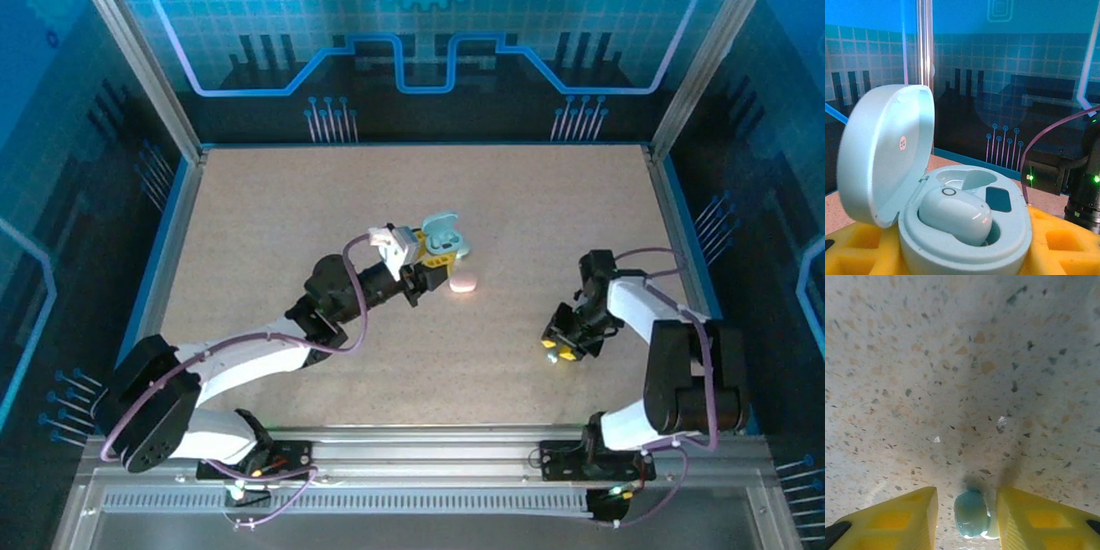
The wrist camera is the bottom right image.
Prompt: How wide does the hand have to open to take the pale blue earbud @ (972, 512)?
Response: 1.4 centimetres.

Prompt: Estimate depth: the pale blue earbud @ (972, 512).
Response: 9.2 centimetres.

